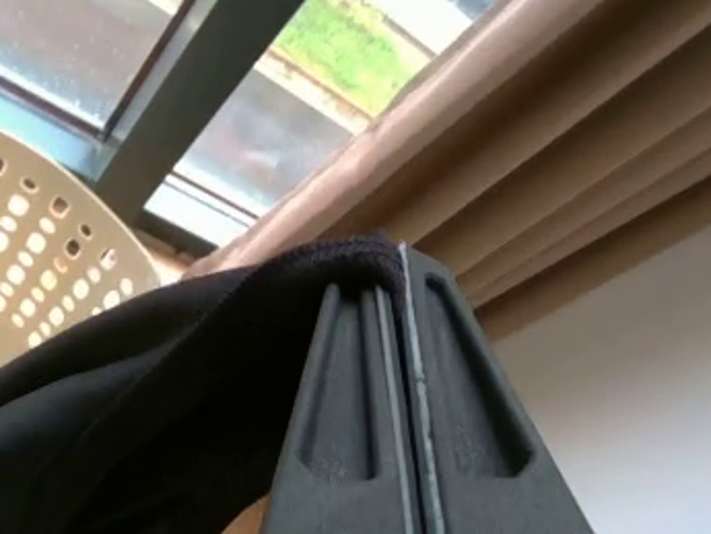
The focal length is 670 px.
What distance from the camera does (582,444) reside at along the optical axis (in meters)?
0.653

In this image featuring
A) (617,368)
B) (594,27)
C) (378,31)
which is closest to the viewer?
(594,27)

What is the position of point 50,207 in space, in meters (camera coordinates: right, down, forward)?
(-0.309, -0.060, 0.667)

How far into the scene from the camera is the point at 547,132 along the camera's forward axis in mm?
580

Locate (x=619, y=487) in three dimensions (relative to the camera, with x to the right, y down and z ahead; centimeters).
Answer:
(24.4, 20.4, 60.5)

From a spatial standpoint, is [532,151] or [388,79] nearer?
[532,151]

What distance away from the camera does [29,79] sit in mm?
955

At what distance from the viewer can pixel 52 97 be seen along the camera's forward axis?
3.158 ft

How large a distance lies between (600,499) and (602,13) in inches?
16.72

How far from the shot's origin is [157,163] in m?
0.893

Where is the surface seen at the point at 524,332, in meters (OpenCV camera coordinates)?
(0.198, 0.079, 0.779)

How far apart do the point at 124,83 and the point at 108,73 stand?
0.026 metres

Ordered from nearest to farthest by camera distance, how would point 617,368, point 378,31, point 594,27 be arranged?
point 594,27, point 617,368, point 378,31

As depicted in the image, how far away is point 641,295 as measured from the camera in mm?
672

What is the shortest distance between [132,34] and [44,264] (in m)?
0.385

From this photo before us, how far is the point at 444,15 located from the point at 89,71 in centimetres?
51.4

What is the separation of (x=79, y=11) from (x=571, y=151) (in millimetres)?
678

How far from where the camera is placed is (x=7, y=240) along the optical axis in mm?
695

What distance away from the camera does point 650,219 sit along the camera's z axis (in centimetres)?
70.5

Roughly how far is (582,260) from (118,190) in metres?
0.630

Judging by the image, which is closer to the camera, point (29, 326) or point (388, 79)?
point (29, 326)

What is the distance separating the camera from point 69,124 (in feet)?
3.149
